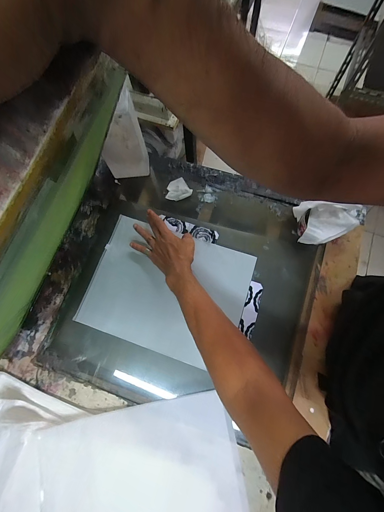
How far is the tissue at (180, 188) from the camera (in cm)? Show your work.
Opposite edges: (166, 189), (192, 189)
Real span: about 6.5 cm
Span in pixels = 192 - 166 = 26 px
Focal length: about 230 px
Depth = focal length * real span / span in pixels = 230 * 6.5 / 26 = 57.5 cm
